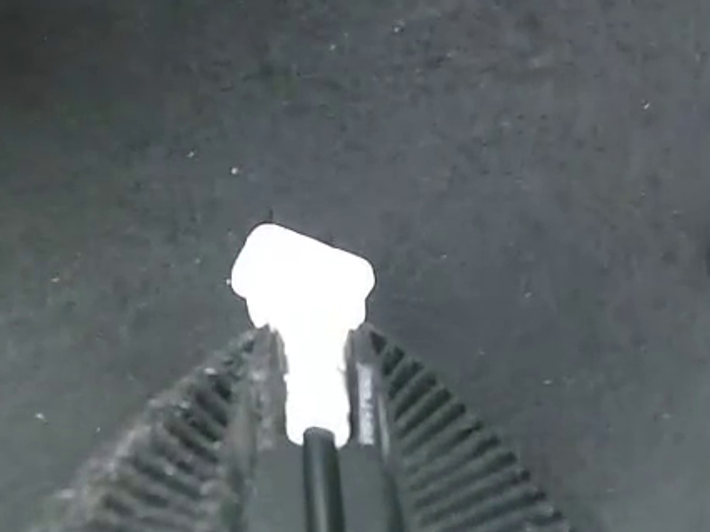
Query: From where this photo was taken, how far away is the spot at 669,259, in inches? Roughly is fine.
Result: 10 inches
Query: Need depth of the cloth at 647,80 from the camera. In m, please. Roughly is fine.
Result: 0.23 meters
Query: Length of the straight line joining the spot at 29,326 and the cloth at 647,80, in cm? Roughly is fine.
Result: 19 centimeters
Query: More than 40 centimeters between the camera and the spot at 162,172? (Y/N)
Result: N
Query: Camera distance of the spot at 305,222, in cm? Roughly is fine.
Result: 21 centimeters
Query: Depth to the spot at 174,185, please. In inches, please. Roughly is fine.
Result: 8 inches
